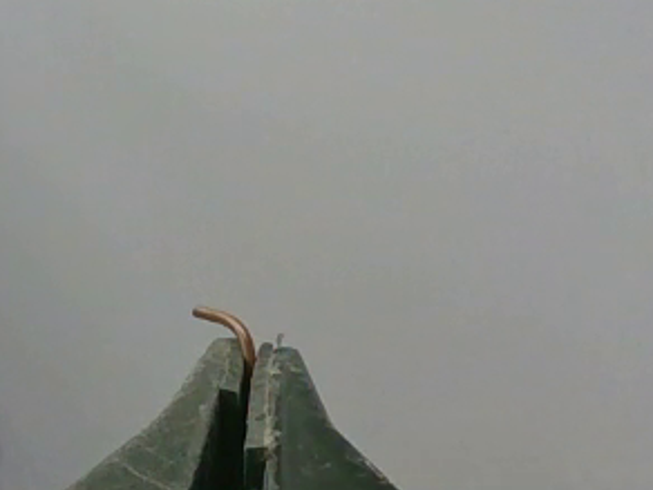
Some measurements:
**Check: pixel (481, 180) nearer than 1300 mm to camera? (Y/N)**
Y

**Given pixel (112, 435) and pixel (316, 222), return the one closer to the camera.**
pixel (316, 222)

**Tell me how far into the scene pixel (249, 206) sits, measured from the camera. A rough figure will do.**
738 mm

